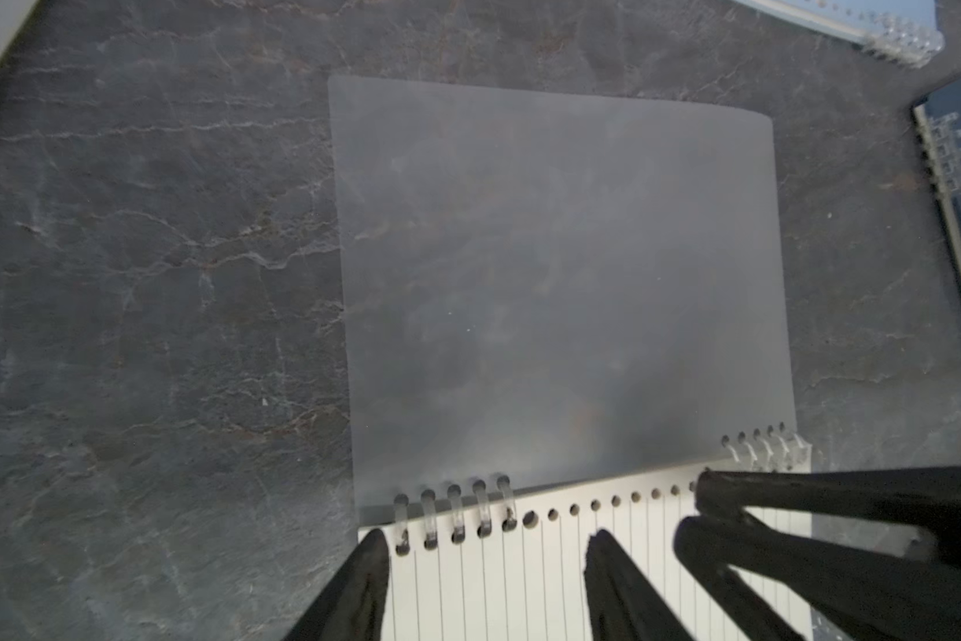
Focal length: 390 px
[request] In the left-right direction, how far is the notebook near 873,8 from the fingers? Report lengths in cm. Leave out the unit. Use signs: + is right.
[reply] 21
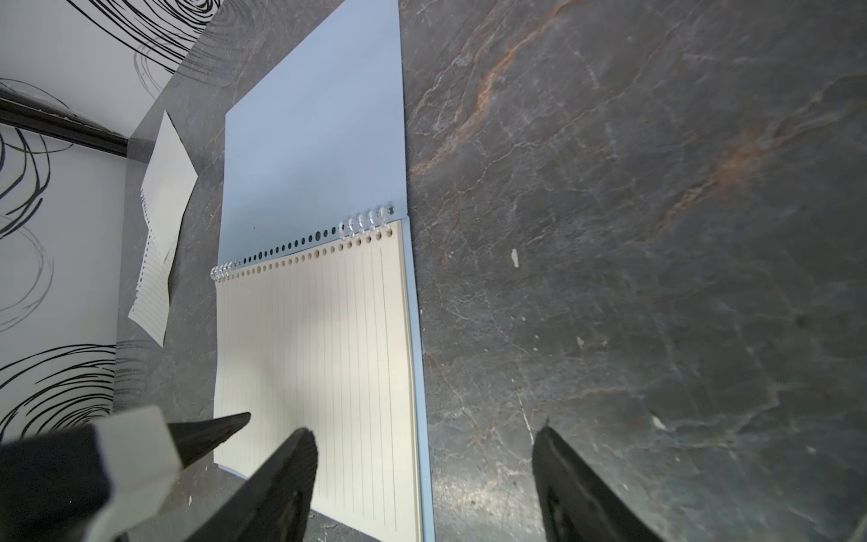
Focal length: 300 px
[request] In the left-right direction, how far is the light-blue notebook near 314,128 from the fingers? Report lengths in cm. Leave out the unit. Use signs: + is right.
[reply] -9
